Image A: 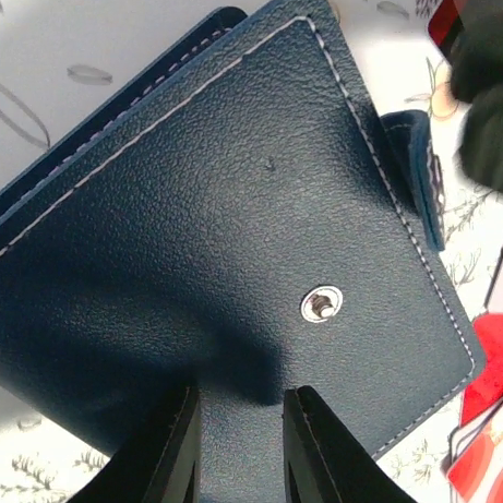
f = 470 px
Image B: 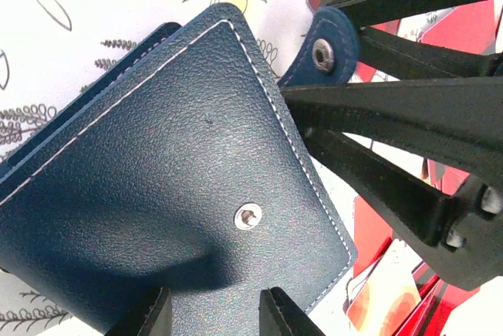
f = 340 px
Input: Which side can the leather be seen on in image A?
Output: left
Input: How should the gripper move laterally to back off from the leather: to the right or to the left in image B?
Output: left
